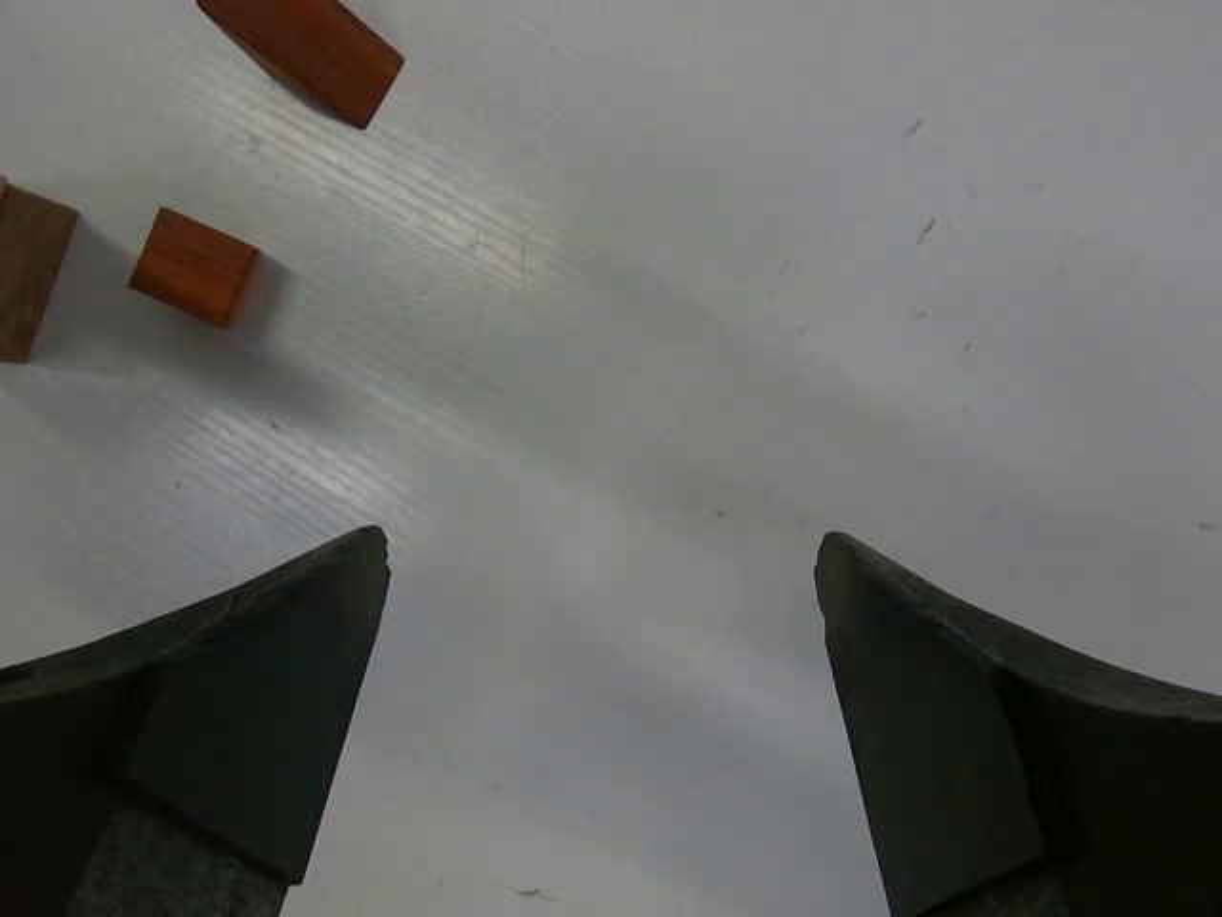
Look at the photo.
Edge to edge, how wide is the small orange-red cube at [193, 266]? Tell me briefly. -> 3.7cm wide.
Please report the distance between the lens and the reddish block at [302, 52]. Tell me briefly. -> The reddish block at [302, 52] sits about 24.4cm away.
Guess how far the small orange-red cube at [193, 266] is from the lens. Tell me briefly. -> The small orange-red cube at [193, 266] sits about 25.0cm away.
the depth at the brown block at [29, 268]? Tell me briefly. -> I'd say 25.6cm.
